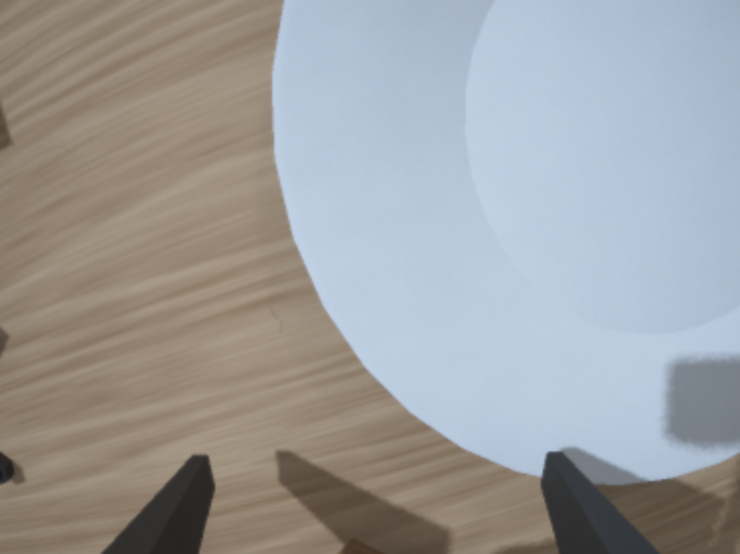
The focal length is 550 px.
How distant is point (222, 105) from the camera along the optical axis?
158 millimetres

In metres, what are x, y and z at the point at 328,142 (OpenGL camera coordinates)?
(-0.011, 0.036, -0.145)

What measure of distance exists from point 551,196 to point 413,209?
44 millimetres

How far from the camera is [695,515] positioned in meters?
0.208

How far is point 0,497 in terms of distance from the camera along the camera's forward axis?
0.670 ft

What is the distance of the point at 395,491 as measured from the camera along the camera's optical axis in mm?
199

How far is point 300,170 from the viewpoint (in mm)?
144

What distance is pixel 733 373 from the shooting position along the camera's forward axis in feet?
0.569

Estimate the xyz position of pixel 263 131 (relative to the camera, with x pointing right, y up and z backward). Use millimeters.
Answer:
(-32, 44, -160)

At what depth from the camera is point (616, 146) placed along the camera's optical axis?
15.7 centimetres

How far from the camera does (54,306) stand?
17.6 cm
